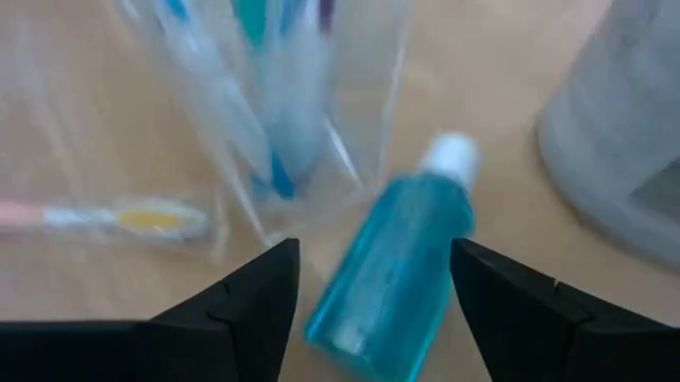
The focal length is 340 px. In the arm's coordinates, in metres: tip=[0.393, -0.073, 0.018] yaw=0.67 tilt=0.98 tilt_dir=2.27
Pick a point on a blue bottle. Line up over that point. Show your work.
Blue bottle: pixel (384, 306)
Where the gripper would land: (374, 258)
Offset right in the picture ≈ 0.002 m
Offset up in the picture ≈ -0.015 m
Picture right, in the arm's axes = (cos(yaw), sin(yaw)) = (cos(0.67), sin(0.67)) = (0.784, 0.621)
Picture up, in the arm's axes = (-sin(yaw), cos(yaw)) = (-0.621, 0.784)
Move = offset right * picture right + offset up * picture up = 0.002 * (0.784, 0.621) + (-0.015) * (-0.621, 0.784) = (0.011, -0.011) m
Goal = tip + move = (0.393, -0.073) + (0.011, -0.011) = (0.404, -0.084) m
Length of the move = sqrt(0.011^2 + (-0.011)^2) = 0.016 m
Lined up before moving (within 0.02 m)? 0.016 < 0.02, so yes
